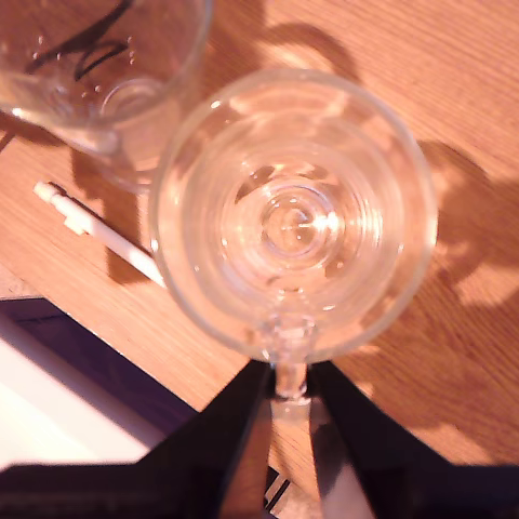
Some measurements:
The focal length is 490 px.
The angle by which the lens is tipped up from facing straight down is 10°.
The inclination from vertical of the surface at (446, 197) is 90°.
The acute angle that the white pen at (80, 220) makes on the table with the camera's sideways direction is 34°.
